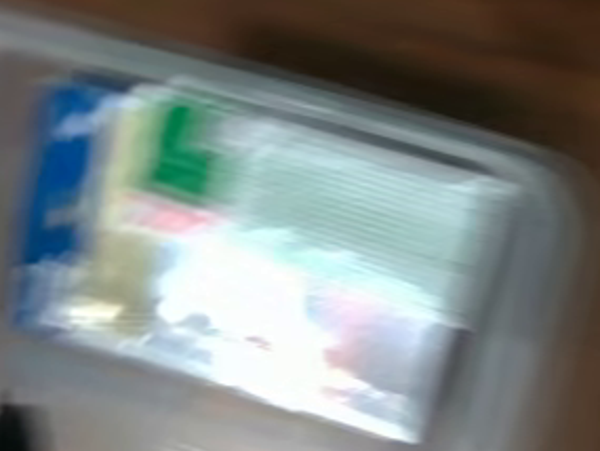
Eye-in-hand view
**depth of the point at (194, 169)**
246 millimeters.

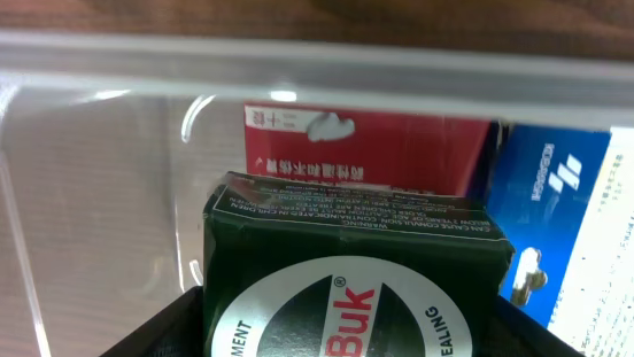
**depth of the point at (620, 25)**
116 millimeters.

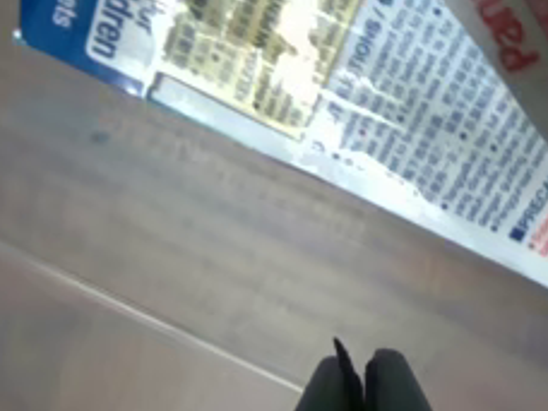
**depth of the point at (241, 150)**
181 millimeters.

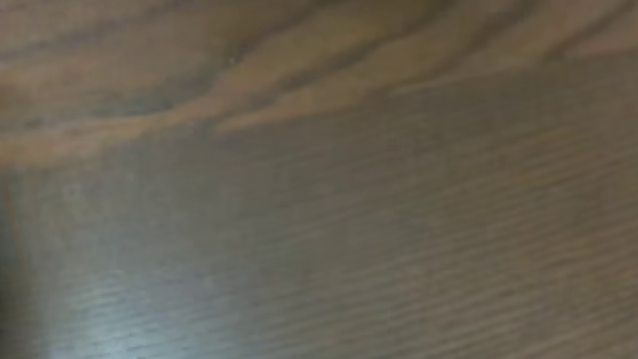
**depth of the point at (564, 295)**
299 millimeters.

